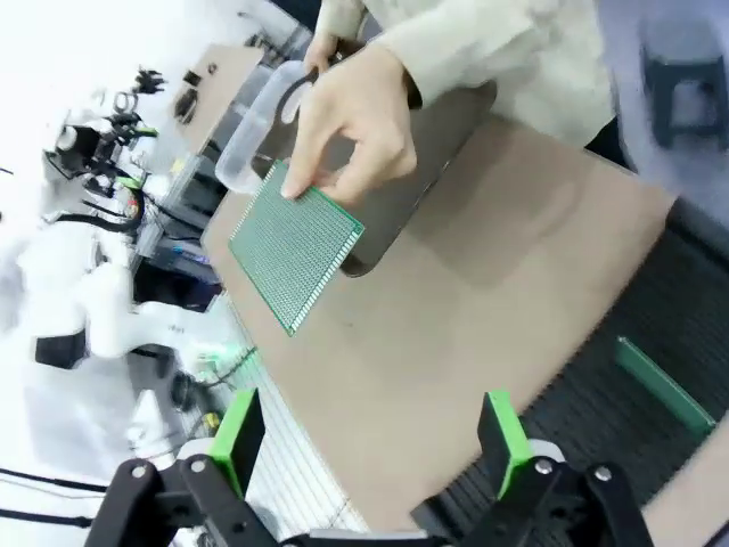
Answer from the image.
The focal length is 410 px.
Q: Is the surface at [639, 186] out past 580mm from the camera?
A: no
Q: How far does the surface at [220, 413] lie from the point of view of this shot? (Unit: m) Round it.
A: Approximately 1.03m.
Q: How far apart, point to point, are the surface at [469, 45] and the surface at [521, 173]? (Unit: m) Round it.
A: Estimated: 0.27m.
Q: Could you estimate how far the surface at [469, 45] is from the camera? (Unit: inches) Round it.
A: Depth: 11in.
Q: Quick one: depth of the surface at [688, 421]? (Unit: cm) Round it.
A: It's 29cm away.
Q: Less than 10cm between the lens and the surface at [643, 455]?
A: no
